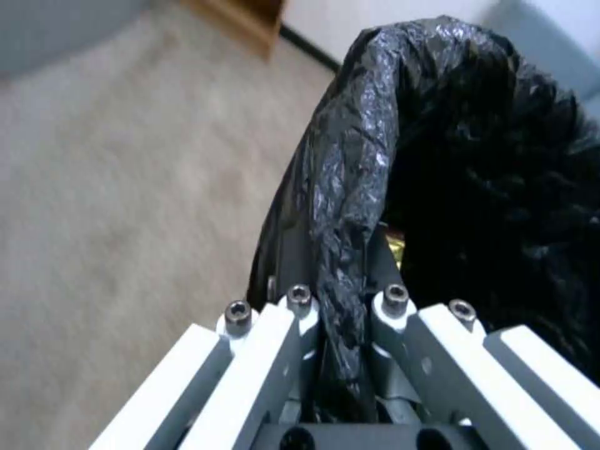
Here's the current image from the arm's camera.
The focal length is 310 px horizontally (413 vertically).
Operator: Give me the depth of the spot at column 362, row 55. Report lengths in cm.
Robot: ~13.4 cm.
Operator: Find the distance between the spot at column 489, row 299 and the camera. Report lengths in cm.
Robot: ~23.1 cm.
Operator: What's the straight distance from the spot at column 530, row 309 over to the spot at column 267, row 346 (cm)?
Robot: ~22.3 cm.
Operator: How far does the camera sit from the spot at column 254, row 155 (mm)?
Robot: ~823 mm.
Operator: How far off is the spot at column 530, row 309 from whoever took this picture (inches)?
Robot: ~8.5 in.
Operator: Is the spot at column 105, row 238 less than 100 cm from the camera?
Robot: Yes.
